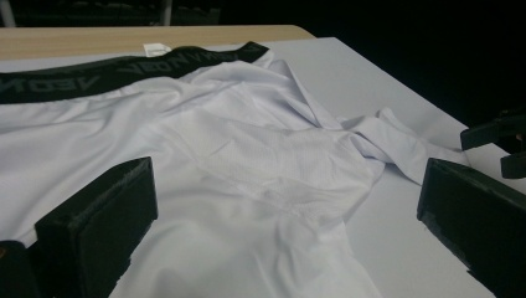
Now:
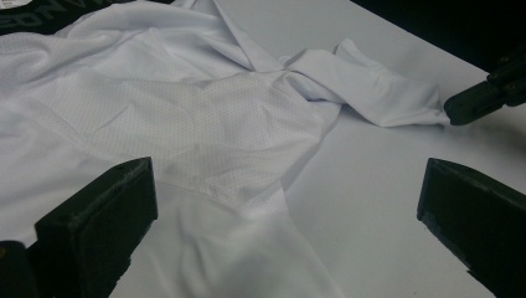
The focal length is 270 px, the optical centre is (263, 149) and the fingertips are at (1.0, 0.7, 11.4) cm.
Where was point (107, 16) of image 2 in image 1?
[218, 71]
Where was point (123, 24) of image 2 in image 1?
[225, 76]
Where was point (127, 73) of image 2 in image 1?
[226, 114]
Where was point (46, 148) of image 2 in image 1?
[179, 163]
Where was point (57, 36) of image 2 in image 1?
[184, 81]
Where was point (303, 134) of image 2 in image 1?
[358, 183]
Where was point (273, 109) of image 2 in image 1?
[337, 160]
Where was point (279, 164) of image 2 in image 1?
[344, 203]
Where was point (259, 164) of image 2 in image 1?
[331, 200]
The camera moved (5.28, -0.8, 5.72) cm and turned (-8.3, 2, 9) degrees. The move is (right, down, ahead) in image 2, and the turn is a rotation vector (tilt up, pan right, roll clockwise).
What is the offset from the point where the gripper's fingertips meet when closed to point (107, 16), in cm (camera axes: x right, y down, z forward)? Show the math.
Match in image 1: (218, 71)
Lens distortion: small
Without the rotation = (218, 71) rotated by (8.3, -2, -9) degrees = (190, 35)
Shift in x = 190 - 107 = 83 px
Pixels from centre = 190 - 263 = -73 px
Depth = (focal length × move right - pixels from centre × move ahead) / shift = (270 × 5.28 - (-73) × 5.72) / 83 = (1425.6 - (-417.56)) / 83 = 1843.16 / 83 = 22.2 cm
Right of the camera ≈ -12.9 cm
Down from the camera ≈ -11.1 cm
Offset = (right, down, depth) - fingertips = (-12.9, -11.1, 22.2) - (1.0, 0.7, 11.4) = (-13.9, -11.8, 10.8) cm
Would the fingertips close on that exact spot? no
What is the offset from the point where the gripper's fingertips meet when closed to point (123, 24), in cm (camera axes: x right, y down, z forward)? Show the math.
Match in image 1: (225, 76)
Lens distortion: small
Without the rotation = (225, 76) rotated by (8.3, -2, -9) degrees = (198, 40)
Shift in x = 198 - 123 = 75 px
Pixels from centre = 198 - 263 = -65 px
Depth = (focal length × move right - pixels from centre × move ahead) / shift = (270 × 5.28 - (-65) × 5.72) / 75 = (1425.6 - (-371.8)) / 75 = 1797.4 / 75 = 24.0 cm
Right of the camera = (x - centre x) × depth / focal length = (123 - 263) × 24.0 / 270 = -12.4 cm
Down from the camera = (y - centre y) × depth / focal length = (24 - 149) × 24.0 / 270 = -11.1 cm
Offset = (right, down, depth) - fingertips = (-12.4, -11.1, 24.0) - (1.0, 0.7, 11.4) = (-13.4, -11.8, 12.6) cm
Would the fingertips close on that exact spot? no
